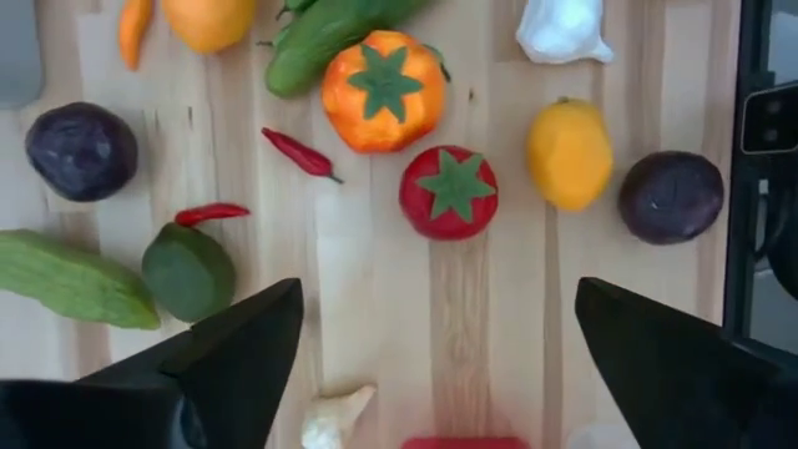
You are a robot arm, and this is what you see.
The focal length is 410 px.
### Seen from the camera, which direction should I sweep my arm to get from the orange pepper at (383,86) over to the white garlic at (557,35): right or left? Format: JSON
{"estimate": "right"}

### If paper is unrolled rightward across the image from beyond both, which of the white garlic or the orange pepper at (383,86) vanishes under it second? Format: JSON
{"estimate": "the white garlic"}

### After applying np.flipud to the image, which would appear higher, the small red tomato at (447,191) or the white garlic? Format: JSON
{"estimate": "the small red tomato"}

